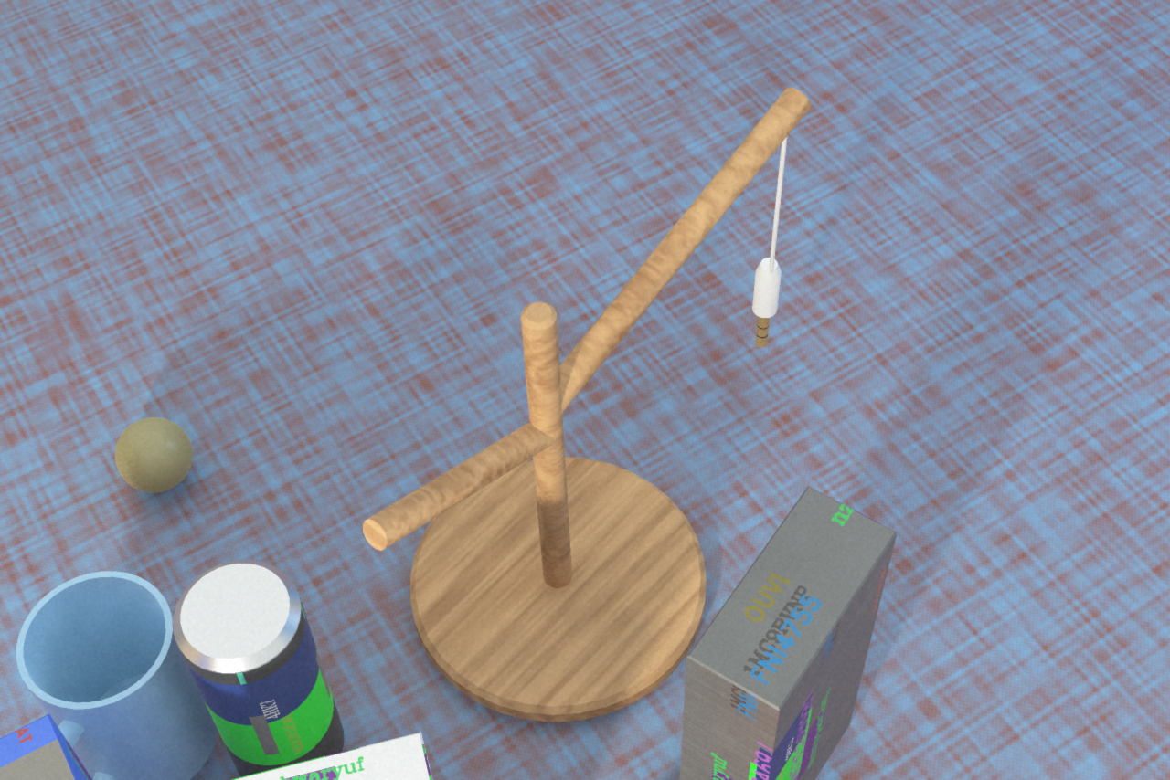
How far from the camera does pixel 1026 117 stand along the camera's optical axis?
102.1 centimetres

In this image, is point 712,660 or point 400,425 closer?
point 712,660

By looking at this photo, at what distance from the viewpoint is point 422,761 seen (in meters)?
0.60

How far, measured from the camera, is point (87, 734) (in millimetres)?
705

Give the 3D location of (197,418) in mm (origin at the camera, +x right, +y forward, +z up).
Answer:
(-214, 894, -16)

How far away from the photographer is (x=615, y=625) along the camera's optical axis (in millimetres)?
795

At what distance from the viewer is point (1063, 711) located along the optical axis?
777 mm

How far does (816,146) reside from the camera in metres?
1.01

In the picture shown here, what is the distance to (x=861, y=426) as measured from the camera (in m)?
0.88

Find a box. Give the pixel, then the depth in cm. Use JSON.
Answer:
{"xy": [787, 649], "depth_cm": 60.6}

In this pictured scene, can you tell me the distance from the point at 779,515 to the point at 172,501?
1.056 ft

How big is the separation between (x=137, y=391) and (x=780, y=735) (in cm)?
45.5

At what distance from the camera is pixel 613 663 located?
0.78 metres

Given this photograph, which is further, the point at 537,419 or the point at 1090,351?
the point at 1090,351

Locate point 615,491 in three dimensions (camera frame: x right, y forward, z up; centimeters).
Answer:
(1.6, 84.2, -5.3)

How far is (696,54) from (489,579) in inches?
16.59

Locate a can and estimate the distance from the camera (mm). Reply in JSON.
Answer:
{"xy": [257, 666], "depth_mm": 657}

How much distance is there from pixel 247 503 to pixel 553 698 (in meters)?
0.20

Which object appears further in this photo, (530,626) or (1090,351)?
(1090,351)
